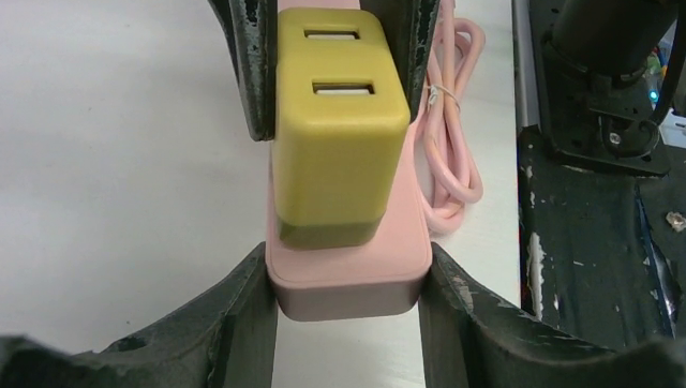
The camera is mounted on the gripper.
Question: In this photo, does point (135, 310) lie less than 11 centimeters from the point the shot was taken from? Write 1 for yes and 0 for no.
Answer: 0

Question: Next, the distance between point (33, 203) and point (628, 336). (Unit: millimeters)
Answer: Close to 275 millimeters.

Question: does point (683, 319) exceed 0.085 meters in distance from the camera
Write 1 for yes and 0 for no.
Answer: 1

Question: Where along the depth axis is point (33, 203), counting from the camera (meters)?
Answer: Somewhere near 0.216 meters.

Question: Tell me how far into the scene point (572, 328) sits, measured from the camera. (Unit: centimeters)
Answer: It's 20.0 centimeters away.

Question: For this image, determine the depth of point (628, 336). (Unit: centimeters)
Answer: Maybe 19.9 centimeters.

